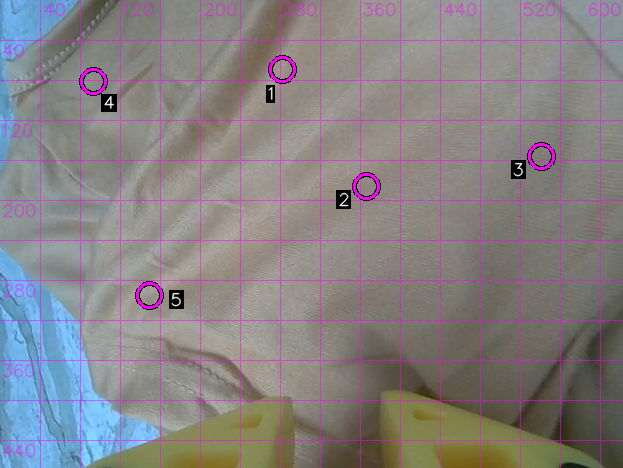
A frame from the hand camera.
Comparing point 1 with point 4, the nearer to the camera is point 1.
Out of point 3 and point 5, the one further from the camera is point 5.
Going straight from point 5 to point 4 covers 3 inches.
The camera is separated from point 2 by 4 inches.
